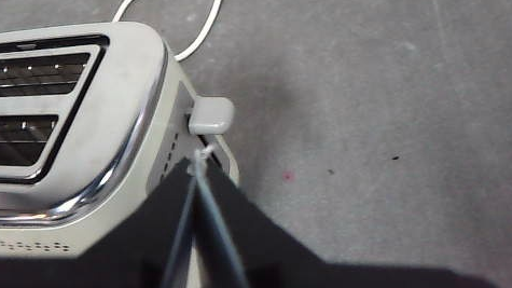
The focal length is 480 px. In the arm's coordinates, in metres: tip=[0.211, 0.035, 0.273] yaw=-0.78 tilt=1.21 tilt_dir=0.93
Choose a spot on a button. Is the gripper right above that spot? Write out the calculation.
Button: at (209, 113)
Where the gripper would land: below the picture
Offset right in the picture ≈ -0.042 m
Offset up in the picture ≈ 0.136 m
Picture right, in the arm's axes = (cos(yaw), sin(yaw)) = (cos(-0.78), sin(-0.78)) = (0.711, -0.703)
Picture up, in the arm's axes = (-sin(yaw), cos(yaw)) = (0.703, 0.711)
Move = offset right × picture right + offset up × picture up = -0.042 × (0.711, -0.703) + 0.136 × (0.703, 0.711) = (0.066, 0.126) m
New position = tip + move = (0.211, 0.035) + (0.066, 0.126) = (0.277, 0.161) m
Distance to move = √(0.066² + 0.126²) = 0.142 m
Lined up (within 0.02 m)? 0.142 ≥ 0.02, so no
